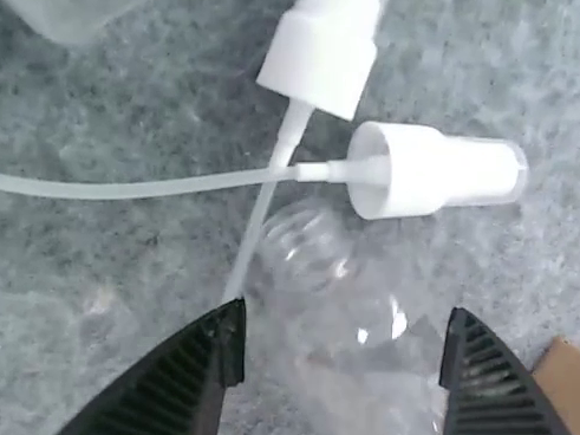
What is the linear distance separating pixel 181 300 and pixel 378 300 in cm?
5.8

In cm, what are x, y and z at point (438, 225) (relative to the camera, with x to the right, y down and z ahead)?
(4.3, 0.2, 15.5)

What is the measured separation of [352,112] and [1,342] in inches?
4.19

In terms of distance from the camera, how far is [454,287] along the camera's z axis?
0.16 meters

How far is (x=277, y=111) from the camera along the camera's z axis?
0.13 m

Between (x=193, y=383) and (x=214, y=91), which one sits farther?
(x=214, y=91)

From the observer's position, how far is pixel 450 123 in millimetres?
144

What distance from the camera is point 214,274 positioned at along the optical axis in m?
0.14

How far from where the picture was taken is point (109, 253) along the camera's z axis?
0.14m

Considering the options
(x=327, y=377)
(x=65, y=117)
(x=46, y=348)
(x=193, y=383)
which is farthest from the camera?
(x=327, y=377)

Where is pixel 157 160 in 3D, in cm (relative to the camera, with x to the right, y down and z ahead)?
(-3.2, -1.4, 13.0)

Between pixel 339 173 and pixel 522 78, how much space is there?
2.38 inches

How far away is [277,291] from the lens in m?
0.15

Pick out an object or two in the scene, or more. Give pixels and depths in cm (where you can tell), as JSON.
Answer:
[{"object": "clear bottle", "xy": [324, 277]}, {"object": "carpet", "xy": [572, 63], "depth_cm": 14.7}]

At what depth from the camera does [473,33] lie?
0.450 feet

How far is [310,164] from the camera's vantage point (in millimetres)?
130

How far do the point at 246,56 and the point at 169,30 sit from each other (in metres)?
0.02

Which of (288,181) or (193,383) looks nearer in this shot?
(193,383)
